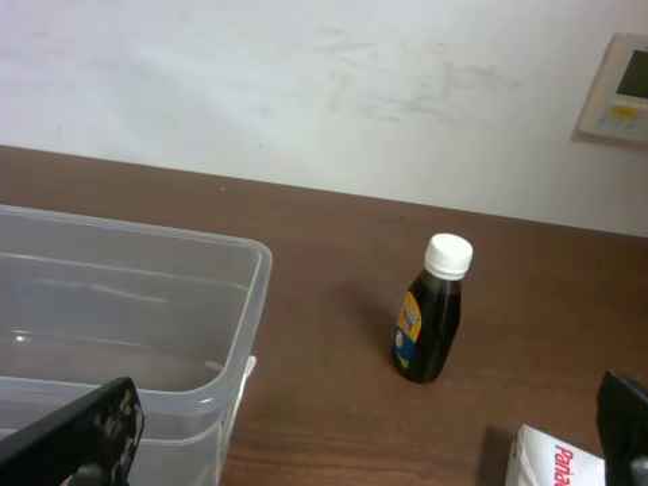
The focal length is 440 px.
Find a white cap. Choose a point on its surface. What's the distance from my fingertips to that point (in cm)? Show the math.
Where the fingertips would meet: pixel (351, 402), depth ≈ 9.5 cm
White cap: pixel (448, 257), depth ≈ 29.2 cm
Ahead = object depth - fingertip depth = 29.2 - 9.5 = 19.7 cm
Right of the fingertips ≈ 6.4 cm
Down from the fingertips ≈ -2.4 cm
Total distance = √(ahead² + right² + down²) = √(19.7² + 6.4² + (-2.4)²) = 20.9 cm
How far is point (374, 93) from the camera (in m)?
0.578
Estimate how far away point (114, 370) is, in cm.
29.2
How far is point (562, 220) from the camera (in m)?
0.684
